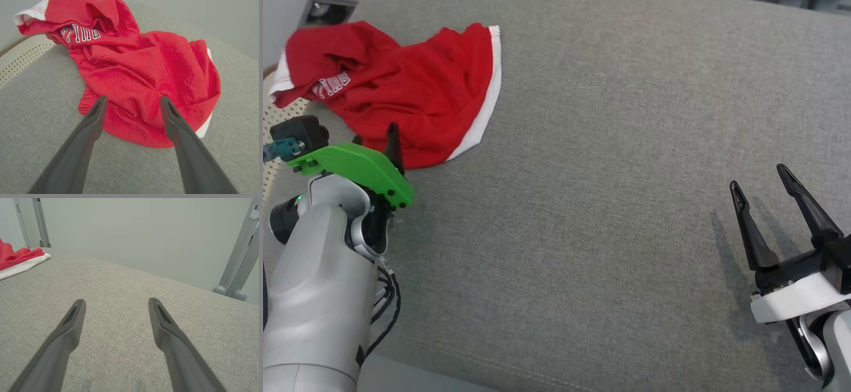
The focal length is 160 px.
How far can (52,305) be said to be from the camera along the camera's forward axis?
0.771 ft

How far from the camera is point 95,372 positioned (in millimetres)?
155

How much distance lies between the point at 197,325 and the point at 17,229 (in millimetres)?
1006

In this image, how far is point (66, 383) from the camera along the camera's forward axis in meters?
0.145

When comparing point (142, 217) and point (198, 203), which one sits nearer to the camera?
point (198, 203)

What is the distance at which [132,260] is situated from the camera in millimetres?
731

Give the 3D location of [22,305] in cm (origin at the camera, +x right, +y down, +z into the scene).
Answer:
(-16.8, 1.7, 23.1)

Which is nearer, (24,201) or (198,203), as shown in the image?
(198,203)

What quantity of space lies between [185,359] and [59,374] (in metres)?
0.053

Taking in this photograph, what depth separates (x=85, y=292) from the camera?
271 millimetres

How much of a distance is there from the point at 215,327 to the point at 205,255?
426 mm

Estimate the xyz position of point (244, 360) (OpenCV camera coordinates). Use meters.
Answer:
(0.124, 0.071, 0.184)

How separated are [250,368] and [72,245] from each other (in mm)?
911

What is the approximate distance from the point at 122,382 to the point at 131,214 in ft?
2.062

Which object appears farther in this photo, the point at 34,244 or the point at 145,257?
the point at 34,244

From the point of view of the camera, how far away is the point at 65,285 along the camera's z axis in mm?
286

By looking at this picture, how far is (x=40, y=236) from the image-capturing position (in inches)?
37.39

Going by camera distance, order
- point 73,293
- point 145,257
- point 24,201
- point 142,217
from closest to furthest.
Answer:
point 73,293, point 142,217, point 145,257, point 24,201

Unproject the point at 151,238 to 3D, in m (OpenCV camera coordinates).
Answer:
(0.089, -0.226, 0.639)

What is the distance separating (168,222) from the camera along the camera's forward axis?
581 millimetres

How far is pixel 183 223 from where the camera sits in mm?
560

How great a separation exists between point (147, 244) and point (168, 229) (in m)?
0.100

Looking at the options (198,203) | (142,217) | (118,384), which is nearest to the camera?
(118,384)
